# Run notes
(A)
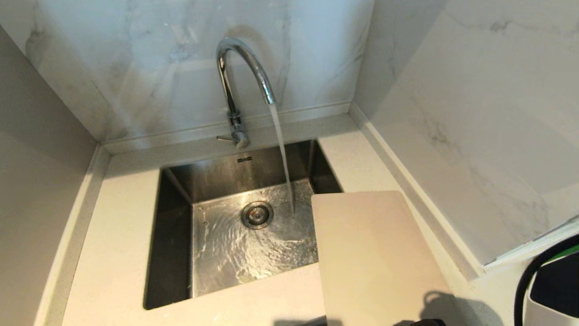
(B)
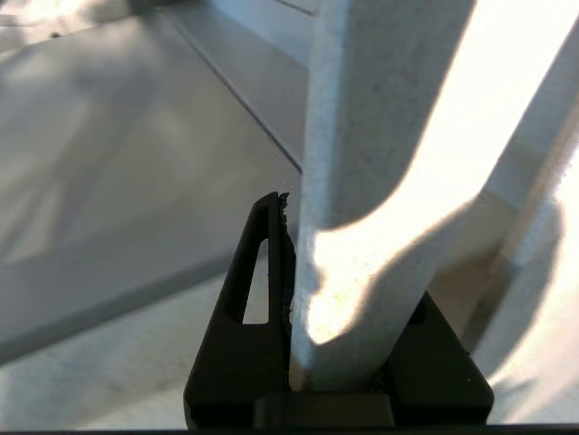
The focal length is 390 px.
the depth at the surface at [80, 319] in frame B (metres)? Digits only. 0.208
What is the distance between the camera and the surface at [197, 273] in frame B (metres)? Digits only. 0.223
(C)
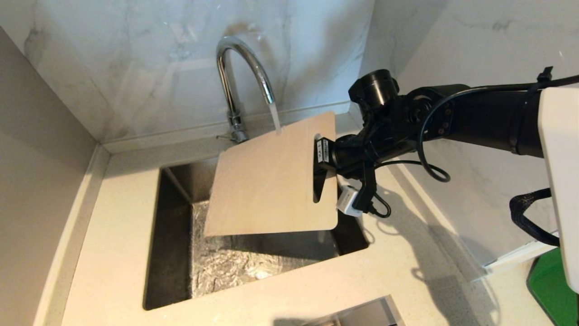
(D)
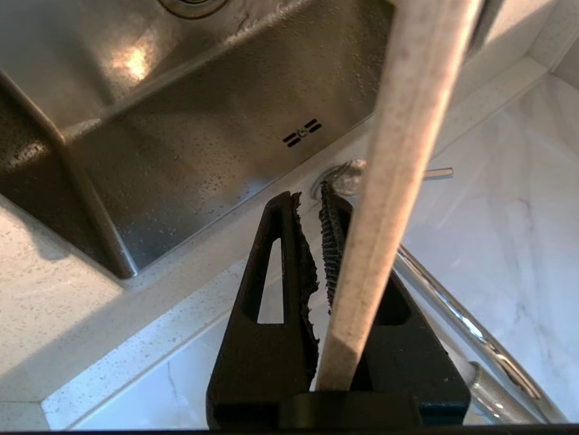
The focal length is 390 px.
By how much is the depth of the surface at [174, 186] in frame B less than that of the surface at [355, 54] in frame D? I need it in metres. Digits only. 0.218
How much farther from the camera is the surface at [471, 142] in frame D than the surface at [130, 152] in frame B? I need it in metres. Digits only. 0.228
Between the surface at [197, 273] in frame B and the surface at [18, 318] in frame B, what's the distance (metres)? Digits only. 0.103
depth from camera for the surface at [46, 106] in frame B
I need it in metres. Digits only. 0.447
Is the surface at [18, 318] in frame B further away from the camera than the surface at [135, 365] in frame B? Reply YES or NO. YES
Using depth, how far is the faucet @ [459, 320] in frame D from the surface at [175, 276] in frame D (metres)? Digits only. 0.296
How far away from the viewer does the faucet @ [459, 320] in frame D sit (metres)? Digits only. 0.403
